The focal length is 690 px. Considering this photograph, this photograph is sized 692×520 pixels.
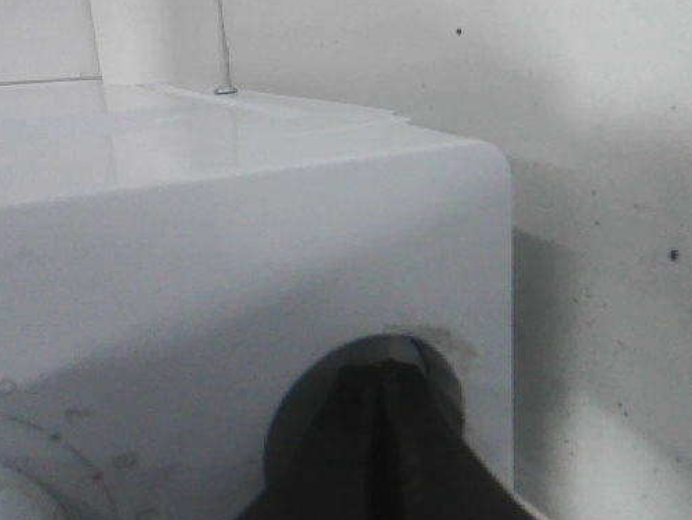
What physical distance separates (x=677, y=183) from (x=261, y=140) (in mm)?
67

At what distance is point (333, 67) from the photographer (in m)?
0.215

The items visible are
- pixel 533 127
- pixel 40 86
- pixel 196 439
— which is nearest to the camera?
pixel 196 439

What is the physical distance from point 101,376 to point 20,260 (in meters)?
0.018

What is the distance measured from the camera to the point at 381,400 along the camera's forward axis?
104 mm

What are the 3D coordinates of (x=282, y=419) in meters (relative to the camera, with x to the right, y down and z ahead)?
(-0.009, 0.023, 0.101)

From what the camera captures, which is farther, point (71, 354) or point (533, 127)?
point (533, 127)

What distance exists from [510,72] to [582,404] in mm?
65

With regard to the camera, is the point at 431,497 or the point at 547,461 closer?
the point at 431,497

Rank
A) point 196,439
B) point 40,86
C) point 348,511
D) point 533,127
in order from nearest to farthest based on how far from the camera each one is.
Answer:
point 348,511, point 196,439, point 533,127, point 40,86

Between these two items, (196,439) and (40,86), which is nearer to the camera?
(196,439)

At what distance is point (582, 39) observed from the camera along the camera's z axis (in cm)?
11.3

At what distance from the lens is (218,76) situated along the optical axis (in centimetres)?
35.6

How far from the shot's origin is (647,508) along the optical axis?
119 mm

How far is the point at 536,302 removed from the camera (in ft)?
0.451

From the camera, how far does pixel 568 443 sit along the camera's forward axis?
13.6 cm

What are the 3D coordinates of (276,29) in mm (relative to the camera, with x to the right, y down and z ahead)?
(-26, -86, 258)

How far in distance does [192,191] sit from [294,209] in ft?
0.046

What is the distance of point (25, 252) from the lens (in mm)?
83

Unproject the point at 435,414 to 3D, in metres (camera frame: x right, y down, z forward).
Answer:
(0.013, 0.022, 0.101)

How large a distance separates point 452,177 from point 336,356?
3.2 cm

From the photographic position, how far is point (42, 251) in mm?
83
